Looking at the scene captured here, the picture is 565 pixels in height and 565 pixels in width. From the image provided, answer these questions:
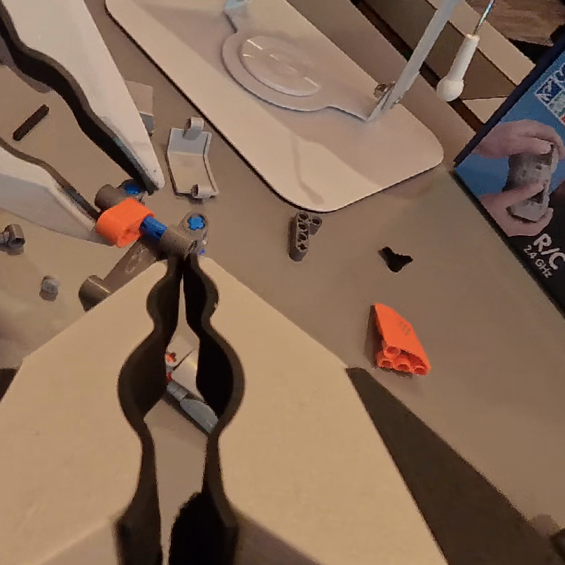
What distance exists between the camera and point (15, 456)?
7.1 cm

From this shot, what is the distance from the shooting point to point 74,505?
6.6 centimetres

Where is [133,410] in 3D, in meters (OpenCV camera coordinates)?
(-0.024, 0.020, 0.086)

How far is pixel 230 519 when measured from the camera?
0.069 meters

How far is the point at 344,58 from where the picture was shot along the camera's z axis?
1.524 feet

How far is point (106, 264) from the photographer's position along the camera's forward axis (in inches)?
9.88

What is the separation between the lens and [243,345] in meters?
0.100

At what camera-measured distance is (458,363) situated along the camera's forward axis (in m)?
0.311

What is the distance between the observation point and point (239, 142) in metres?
0.345

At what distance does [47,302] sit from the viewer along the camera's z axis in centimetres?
22.6

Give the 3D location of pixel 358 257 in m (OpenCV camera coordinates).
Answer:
(0.038, -0.013, 0.328)
